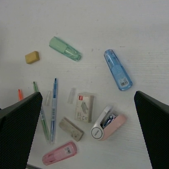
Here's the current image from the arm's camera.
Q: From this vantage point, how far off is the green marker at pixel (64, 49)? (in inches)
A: Its depth is about 14.0 inches.
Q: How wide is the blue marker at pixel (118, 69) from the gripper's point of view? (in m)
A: 0.024 metres
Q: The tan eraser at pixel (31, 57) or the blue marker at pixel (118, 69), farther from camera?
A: Probably the tan eraser.
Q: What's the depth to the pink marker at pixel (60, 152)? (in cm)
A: The pink marker at pixel (60, 152) sits about 33.0 centimetres away.
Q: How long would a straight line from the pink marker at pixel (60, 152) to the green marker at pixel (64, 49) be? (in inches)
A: Best guess: 8.5 inches.
